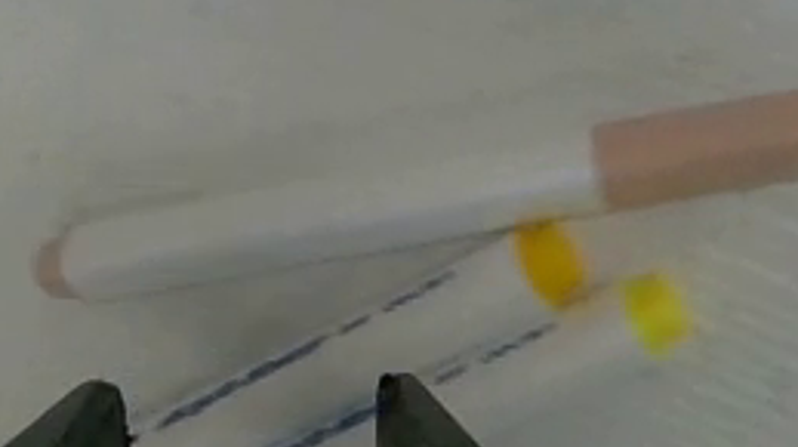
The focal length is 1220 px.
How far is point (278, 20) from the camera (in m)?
0.192
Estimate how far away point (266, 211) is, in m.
0.196
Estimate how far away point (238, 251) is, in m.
0.198
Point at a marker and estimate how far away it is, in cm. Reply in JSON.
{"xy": [750, 143], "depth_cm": 17.0}
